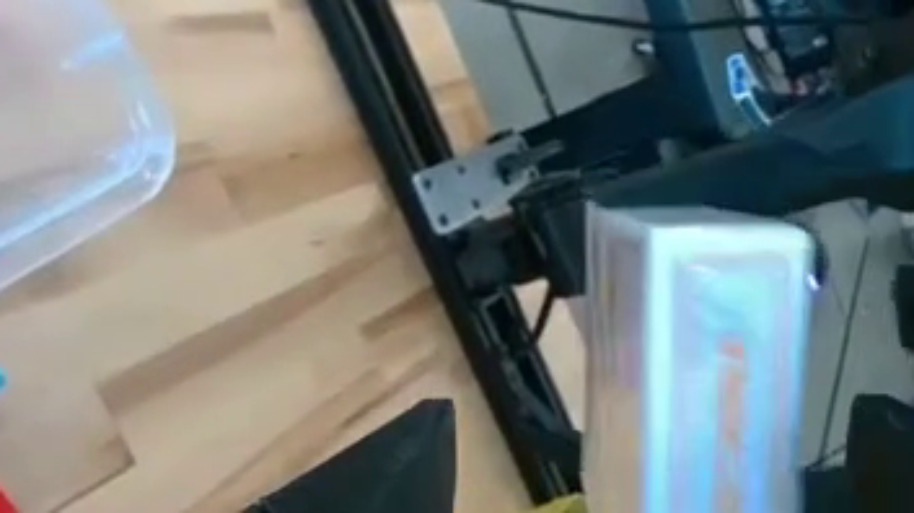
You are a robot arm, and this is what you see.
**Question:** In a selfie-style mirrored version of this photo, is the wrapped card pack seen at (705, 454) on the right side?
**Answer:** no

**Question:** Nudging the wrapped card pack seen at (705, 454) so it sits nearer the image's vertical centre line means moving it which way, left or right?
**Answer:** left

